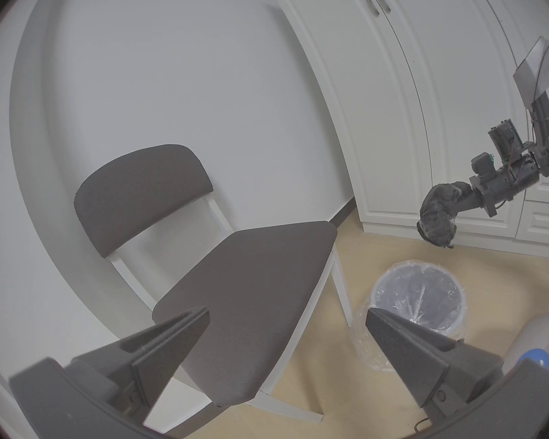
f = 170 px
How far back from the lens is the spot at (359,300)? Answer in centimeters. 62 centimeters
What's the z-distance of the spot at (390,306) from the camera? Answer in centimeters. 40 centimeters
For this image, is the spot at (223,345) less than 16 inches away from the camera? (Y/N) Y
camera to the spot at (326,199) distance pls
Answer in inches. 42 inches
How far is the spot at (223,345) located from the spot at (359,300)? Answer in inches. 24 inches
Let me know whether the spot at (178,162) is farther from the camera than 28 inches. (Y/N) N
